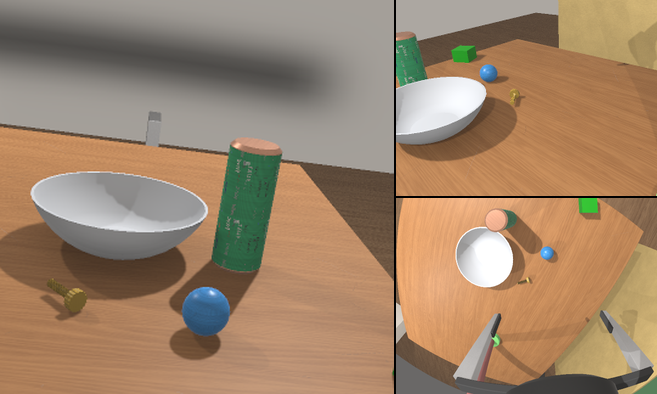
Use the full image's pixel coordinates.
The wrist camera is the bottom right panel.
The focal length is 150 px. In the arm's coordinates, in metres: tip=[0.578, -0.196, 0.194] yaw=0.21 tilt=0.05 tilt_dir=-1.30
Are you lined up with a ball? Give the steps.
Ball: pixel (546, 252)
Going straight down, the gripper lands at: (544, 252)
Offset right in the image ≈ 0.008 m
Offset up in the image ≈ -0.002 m
Image right, in the arm's axes = (cos(yaw), sin(yaw)) = (cos(0.21), sin(0.21)) = (0.978, 0.208)
Image up, in the arm's axes = (-sin(yaw), cos(yaw)) = (-0.208, 0.978)
Move = offset right × image right + offset up × image up = 0.008 × (0.978, 0.208) + (-0.002) × (-0.208, 0.978) = (0.008, 0.000) m
Target = tip + move = (0.578, -0.196) + (0.008, 0.000) = (0.586, -0.196) m
Length of the move = √(0.008² + 0.000²) = 0.008 m
Lined up (within 0.02 m)? 0.008 < 0.02, so yes
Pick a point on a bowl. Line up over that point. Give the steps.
Bowl: pixel (484, 257)
Going straight down, the gripper lands at: (544, 252)
Offset right in the image ≈ -0.194 m
Offset up in the image ≈ -0.017 m
Image right, in the arm's axes = (cos(yaw), sin(yaw)) = (cos(0.21), sin(0.21)) = (0.978, 0.208)
Image up, in the arm's axes = (-sin(yaw), cos(yaw)) = (-0.208, 0.978)
Move = offset right × image right + offset up × image up = -0.194 × (0.978, 0.208) + (-0.017) × (-0.208, 0.978) = (-0.186, -0.057) m
Target = tip + move = (0.578, -0.196) + (-0.186, -0.057) = (0.392, -0.253) m
Length of the move = √((-0.186)² + (-0.057)²) = 0.195 m
Already lined up (within 0.02 m)? 0.195 ≥ 0.02, so no
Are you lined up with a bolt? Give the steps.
Bolt: pixel (523, 281)
Going straight down, the gripper lands at: (544, 252)
Offset right in the image ≈ -0.069 m
Offset up in the image ≈ -0.102 m
Image right, in the arm's axes = (cos(yaw), sin(yaw)) = (cos(0.21), sin(0.21)) = (0.978, 0.208)
Image up, in the arm's axes = (-sin(yaw), cos(yaw)) = (-0.208, 0.978)
Move = offset right × image right + offset up × image up = -0.069 × (0.978, 0.208) + (-0.102) × (-0.208, 0.978) = (-0.046, -0.114) m
Target = tip + move = (0.578, -0.196) + (-0.046, -0.114) = (0.532, -0.310) m
Length of the move = √((-0.046)² + (-0.114)²) = 0.123 m
Lined up (within 0.02 m)? 0.123 ≥ 0.02, so no
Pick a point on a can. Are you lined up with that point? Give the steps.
Can: pixel (499, 219)
Going straight down, the gripper lands at: (544, 252)
Offset right in the image ≈ -0.095 m
Offset up in the image ≈ 0.098 m
Image right, in the arm's axes = (cos(yaw), sin(yaw)) = (cos(0.21), sin(0.21)) = (0.978, 0.208)
Image up, in the arm's axes = (-sin(yaw), cos(yaw)) = (-0.208, 0.978)
Move = offset right × image right + offset up × image up = -0.095 × (0.978, 0.208) + 0.098 × (-0.208, 0.978) = (-0.113, 0.076) m
Target = tip + move = (0.578, -0.196) + (-0.113, 0.076) = (0.465, -0.120) m
Length of the move = √((-0.113)² + 0.076²) = 0.136 m
Lined up (within 0.02 m)? 0.136 ≥ 0.02, so no
